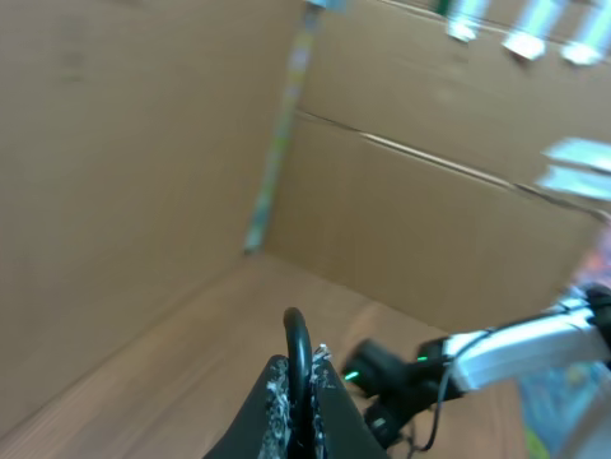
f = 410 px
- From where the camera sits, does the spot at 438,180 lie nearer than the spot at 162,59?
- no
- The spot at 404,278 — depth?
- about 1151mm
- depth of the spot at 200,254
- about 971mm
- How far away does the spot at 171,157 sit from the point where this was shot?
- about 725mm
